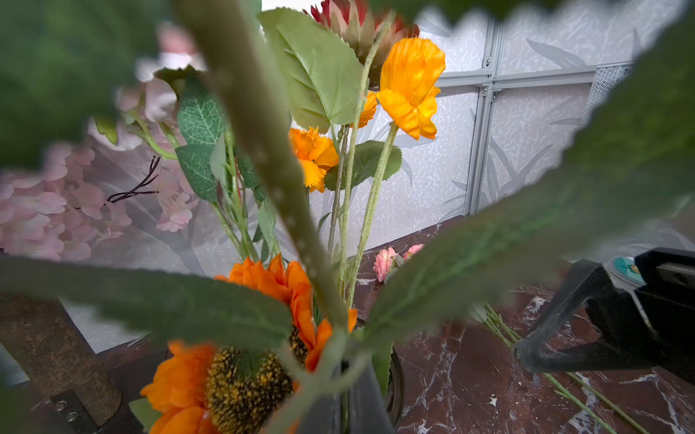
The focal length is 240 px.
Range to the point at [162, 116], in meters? 0.144 meters
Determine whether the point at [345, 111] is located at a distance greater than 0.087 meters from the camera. yes
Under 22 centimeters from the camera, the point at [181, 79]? yes
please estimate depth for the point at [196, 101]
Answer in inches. 5.7 inches
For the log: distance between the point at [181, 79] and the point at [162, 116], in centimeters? 2.4 centimeters
